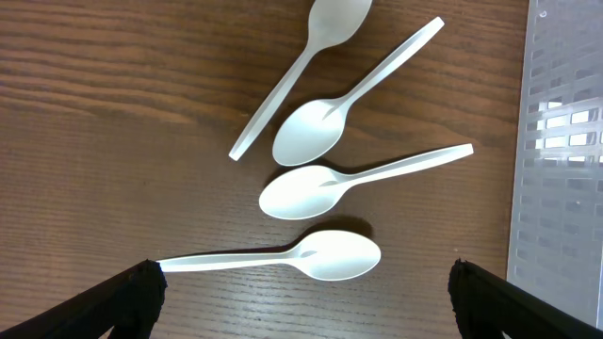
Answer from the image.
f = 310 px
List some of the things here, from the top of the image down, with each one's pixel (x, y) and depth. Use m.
- white plastic spoon: [332, 23]; 0.225 m
- white plastic spoon: [316, 126]; 0.225 m
- white plastic spoon: [308, 191]; 0.223 m
- white plastic basket: [556, 242]; 0.191 m
- white plastic spoon: [322, 255]; 0.225 m

